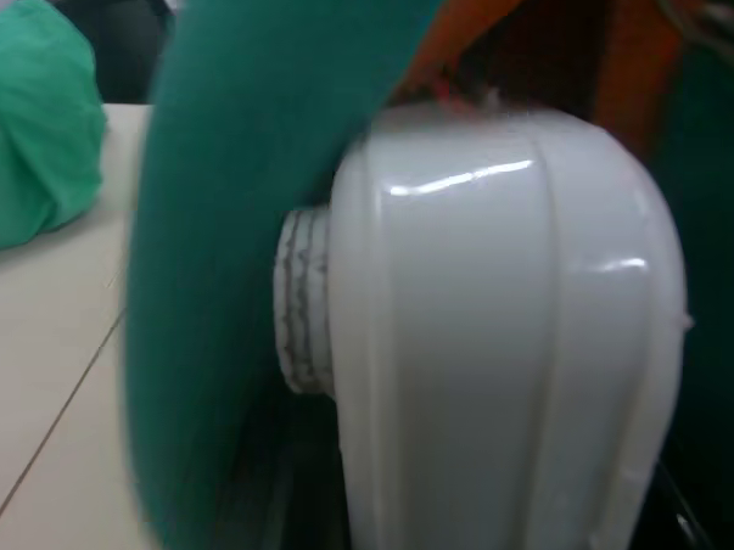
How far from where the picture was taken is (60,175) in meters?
0.374

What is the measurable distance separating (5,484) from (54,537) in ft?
0.132

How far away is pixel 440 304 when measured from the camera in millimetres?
57

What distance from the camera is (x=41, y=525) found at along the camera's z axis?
0.214 m

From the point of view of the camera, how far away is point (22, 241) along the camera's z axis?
36.8 centimetres

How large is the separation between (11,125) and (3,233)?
8.0cm

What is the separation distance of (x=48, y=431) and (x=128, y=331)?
0.777 ft

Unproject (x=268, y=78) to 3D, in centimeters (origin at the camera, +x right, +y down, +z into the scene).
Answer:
(-1.3, -2.6, 6.2)

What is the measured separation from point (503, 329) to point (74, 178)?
0.419 m

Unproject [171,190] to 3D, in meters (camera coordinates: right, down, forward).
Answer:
(-0.026, -0.011, 0.063)

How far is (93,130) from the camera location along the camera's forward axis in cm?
38.2

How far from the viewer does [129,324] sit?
0.065 metres

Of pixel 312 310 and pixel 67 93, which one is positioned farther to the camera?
pixel 67 93

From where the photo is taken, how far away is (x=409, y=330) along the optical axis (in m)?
0.057

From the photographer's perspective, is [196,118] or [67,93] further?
[67,93]

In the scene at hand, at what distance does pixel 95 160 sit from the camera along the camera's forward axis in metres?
0.391

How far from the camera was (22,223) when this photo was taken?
36.8 cm

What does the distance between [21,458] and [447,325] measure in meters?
0.268

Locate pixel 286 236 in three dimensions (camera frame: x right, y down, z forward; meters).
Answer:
(-0.010, -0.005, 0.061)

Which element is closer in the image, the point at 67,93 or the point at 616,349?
the point at 616,349
